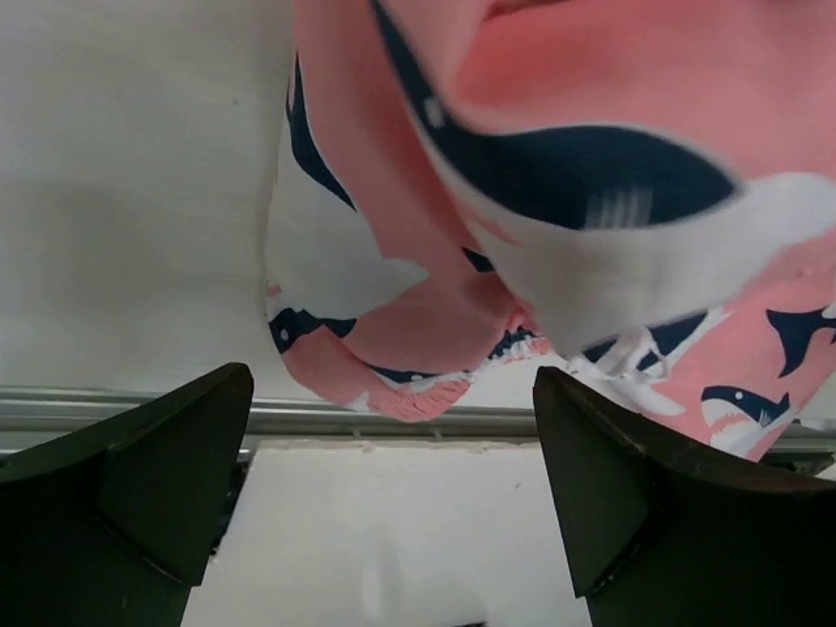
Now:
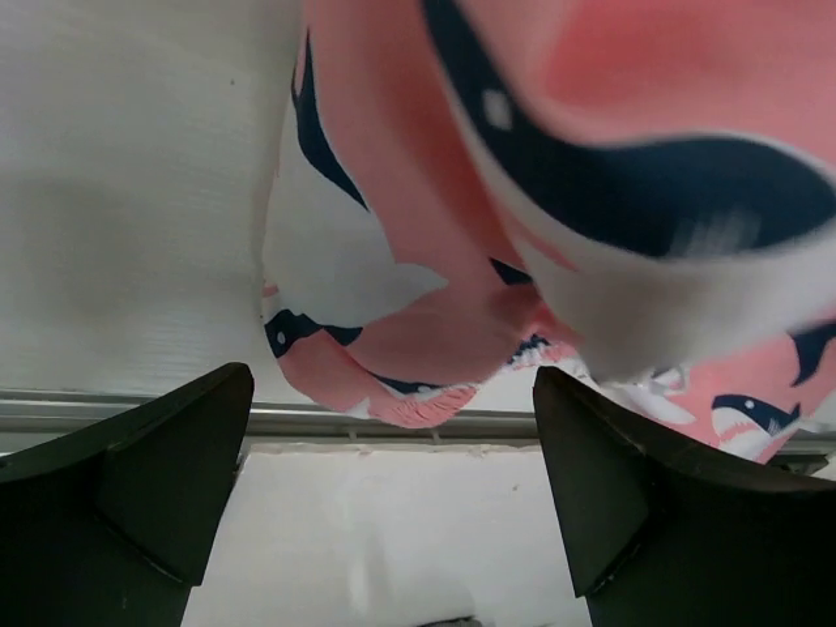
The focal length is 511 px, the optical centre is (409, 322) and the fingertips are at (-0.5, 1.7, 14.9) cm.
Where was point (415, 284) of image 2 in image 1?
[401, 277]
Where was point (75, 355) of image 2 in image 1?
[95, 356]
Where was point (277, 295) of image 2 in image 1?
[280, 295]
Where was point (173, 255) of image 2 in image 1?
[183, 259]
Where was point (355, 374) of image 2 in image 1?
[354, 368]
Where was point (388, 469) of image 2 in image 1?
[392, 466]
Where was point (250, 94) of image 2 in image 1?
[252, 114]
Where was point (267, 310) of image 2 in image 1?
[270, 308]
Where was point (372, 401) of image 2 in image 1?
[371, 394]
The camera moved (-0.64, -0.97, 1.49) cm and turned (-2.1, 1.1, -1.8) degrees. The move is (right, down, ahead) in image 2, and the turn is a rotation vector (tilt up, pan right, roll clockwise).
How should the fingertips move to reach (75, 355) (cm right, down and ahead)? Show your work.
In image 1: (95, 356)
Lens distortion: small
With the camera's turn undone = (95, 356) rotated by (2.1, -1.1, 1.8) degrees = (81, 327)
Shift in y = 327 - 355 = -28 px
Pixels from centre = 327 - 322 = 5 px
Depth = (focal length * move down - pixels from centre * move ahead) / shift = (511 * (-0.97) - 5 * 1.49) / (-28) = (-495.67 - 7.45) / (-28) = -503.12 / (-28) = 18.0 cm
Right of the camera: about -12.0 cm
Down from the camera: about 1.2 cm
From the fingertips = (right, down, depth) - fingertips = (-12.0, 1.2, 18.0) - (-0.5, 1.7, 14.9) = (-11.5, -0.5, 3.1) cm
Would closing now pinch that exact spot? no
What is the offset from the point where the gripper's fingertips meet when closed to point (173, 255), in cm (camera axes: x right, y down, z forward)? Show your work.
In image 1: (183, 259)
Lens distortion: small
With the camera's turn undone = (183, 259) rotated by (2.1, -1.1, 1.8) degrees = (172, 232)
Shift in y = 232 - 255 = -23 px
Pixels from centre = 232 - 322 = -90 px
Depth = (focal length * move down - pixels from centre * move ahead) / shift = (511 * (-0.97) - (-90) * 1.49) / (-23) = (-495.67 - (-134.1)) / (-23) = -361.57 / (-23) = 15.7 cm
Right of the camera = (x - centre x) * depth / focal length = (173 - 409) * 15.7 / 511 = -7.3 cm
Down from the camera = (y - centre y) * depth / focal length = (255 - 322) * 15.7 / 511 = -2.1 cm
From the fingertips = (right, down, depth) - fingertips = (-7.3, -2.1, 15.7) - (-0.5, 1.7, 14.9) = (-6.8, -3.8, 0.8) cm
Would closing now pinch that exact spot? no
